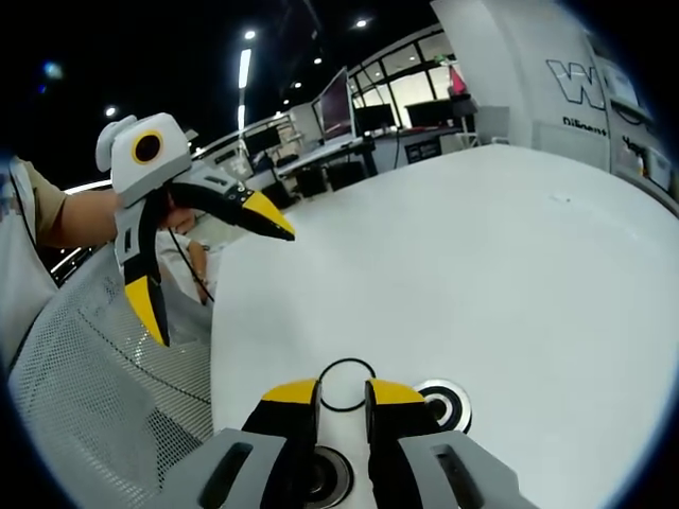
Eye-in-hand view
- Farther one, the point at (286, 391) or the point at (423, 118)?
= point at (423, 118)
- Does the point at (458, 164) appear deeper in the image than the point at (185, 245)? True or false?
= False.
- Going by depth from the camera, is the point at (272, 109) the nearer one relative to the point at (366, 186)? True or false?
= False.
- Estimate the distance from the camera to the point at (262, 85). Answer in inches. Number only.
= 110.3
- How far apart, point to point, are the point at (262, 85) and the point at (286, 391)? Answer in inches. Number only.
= 177.0
